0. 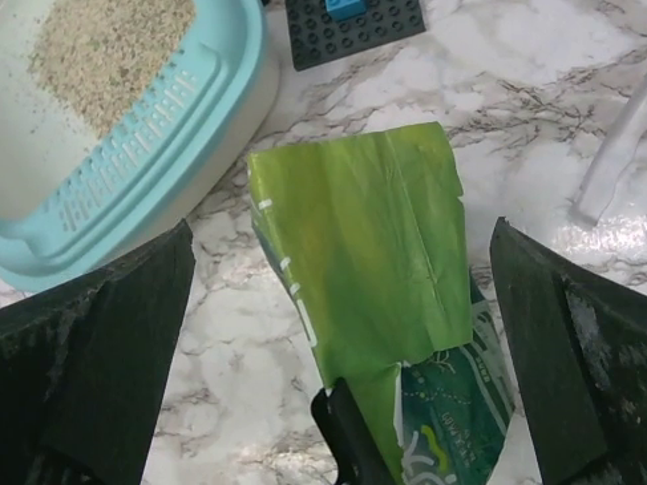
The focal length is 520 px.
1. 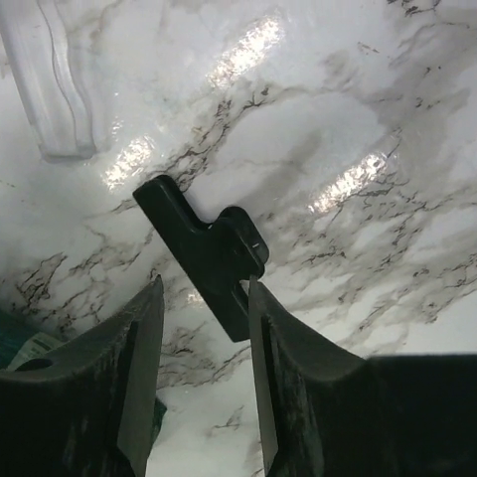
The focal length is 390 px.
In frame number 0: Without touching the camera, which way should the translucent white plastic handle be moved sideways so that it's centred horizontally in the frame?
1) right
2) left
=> 2)
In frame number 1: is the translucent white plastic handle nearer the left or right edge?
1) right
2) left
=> 2)
